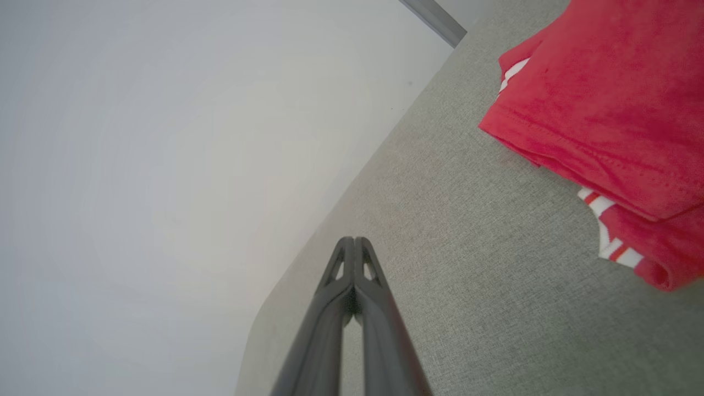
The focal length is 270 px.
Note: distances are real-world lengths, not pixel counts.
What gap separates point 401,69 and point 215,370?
94.2cm

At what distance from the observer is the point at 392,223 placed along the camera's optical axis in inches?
11.58

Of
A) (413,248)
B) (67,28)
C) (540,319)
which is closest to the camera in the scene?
(540,319)

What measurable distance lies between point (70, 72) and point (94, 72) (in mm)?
42

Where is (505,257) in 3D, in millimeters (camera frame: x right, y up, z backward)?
(102, -39, -176)

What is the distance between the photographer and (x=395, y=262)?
0.264m

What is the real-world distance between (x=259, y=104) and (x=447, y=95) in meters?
0.419

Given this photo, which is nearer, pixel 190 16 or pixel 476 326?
pixel 476 326

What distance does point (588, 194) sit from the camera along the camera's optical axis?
0.143m

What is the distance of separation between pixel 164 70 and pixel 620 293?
70.4 cm

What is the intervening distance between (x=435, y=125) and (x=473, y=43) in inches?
4.70

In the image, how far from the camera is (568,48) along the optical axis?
15.1 centimetres

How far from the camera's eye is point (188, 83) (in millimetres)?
545

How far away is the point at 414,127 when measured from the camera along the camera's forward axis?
1.155 ft

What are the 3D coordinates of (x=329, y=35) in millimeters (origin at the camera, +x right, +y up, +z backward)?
(-39, 313, -520)

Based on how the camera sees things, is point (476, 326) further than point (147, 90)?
No

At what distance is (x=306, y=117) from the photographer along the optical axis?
61.2cm

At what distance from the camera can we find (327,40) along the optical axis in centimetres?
52.5

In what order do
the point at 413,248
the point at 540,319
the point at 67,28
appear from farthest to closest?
the point at 67,28, the point at 413,248, the point at 540,319

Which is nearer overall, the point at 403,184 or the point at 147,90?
the point at 403,184

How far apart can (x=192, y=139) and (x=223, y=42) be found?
21.9 cm

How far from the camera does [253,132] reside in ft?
2.031

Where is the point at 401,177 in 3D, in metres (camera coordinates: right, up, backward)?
(0.061, 0.023, -0.321)
